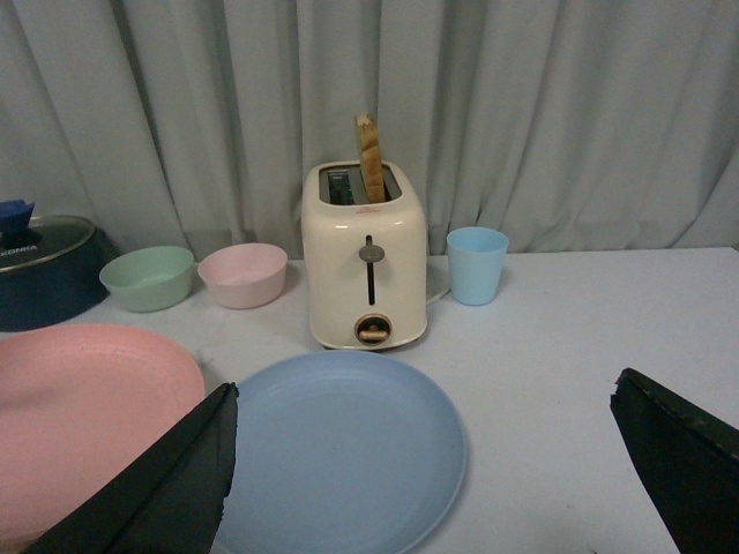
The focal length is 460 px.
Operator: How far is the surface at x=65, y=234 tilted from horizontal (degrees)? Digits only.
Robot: 4
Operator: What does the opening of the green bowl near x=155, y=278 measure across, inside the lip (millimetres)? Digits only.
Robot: 109
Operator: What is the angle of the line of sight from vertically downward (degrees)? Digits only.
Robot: 61
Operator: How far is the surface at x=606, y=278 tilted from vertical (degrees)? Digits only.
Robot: 90
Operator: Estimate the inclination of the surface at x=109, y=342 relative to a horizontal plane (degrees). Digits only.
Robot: 55
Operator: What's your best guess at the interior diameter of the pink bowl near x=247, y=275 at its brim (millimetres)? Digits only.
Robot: 114
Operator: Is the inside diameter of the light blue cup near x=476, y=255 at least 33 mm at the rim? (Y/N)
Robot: Y.
